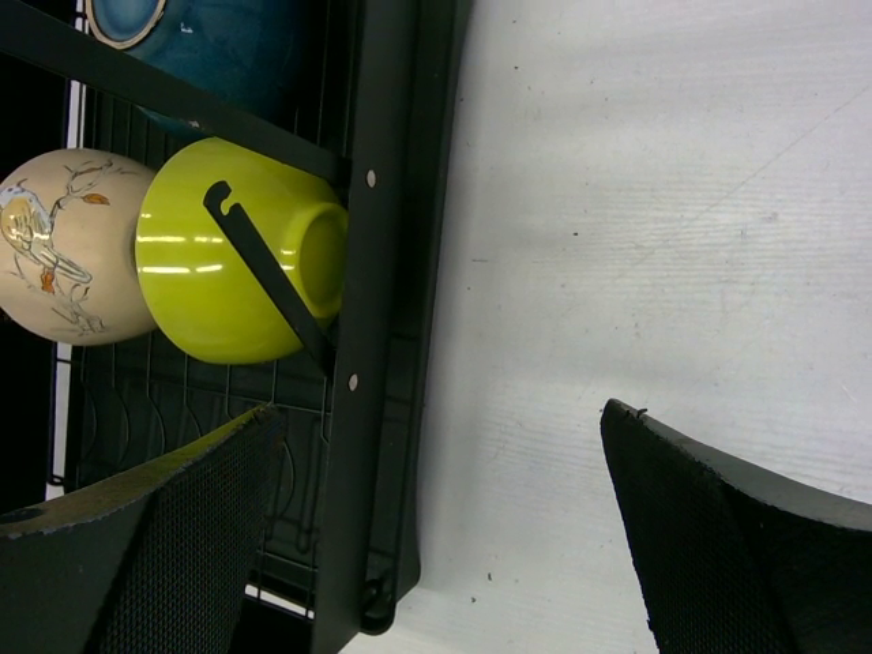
Query: Approach-axis distance from fingertips to the blue bowl near (235,48), please. Reply in plain English.
Result: 191 mm in the pointing direction.
Query: Does the TCP fall short of the black ribbed dish rack near (364,126) after 60 mm along its heading? True or false?
Result: True
Query: How far laterally do the gripper fingers have to travel to be aligned with the blue bowl near (235,48)? Reply in plain English.
Result: 102 mm to the left, roughly.
